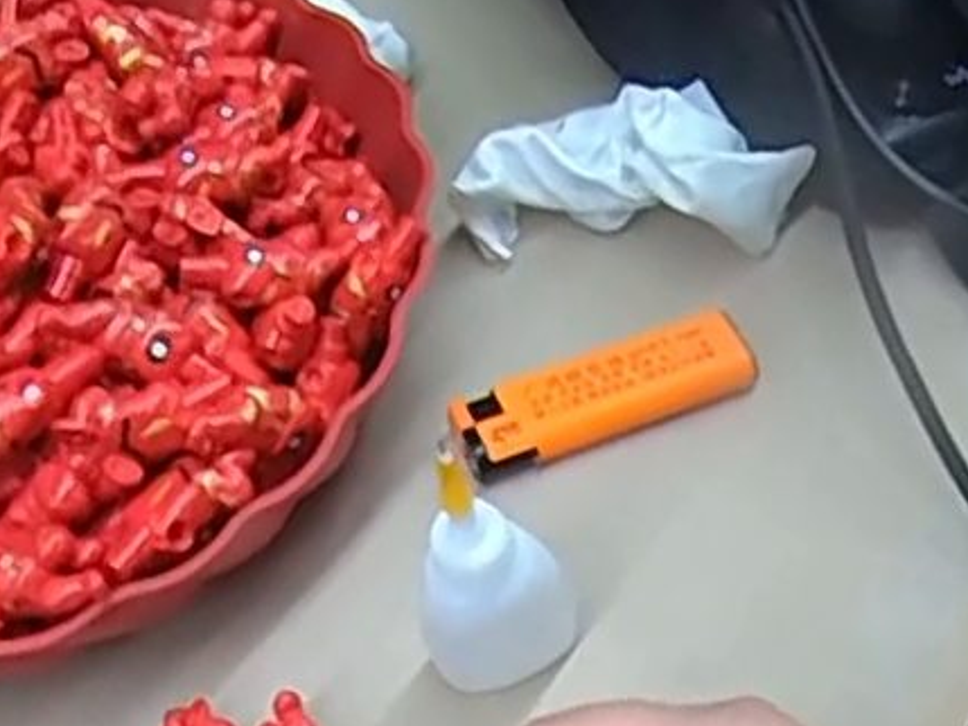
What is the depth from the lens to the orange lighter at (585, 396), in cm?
38.1
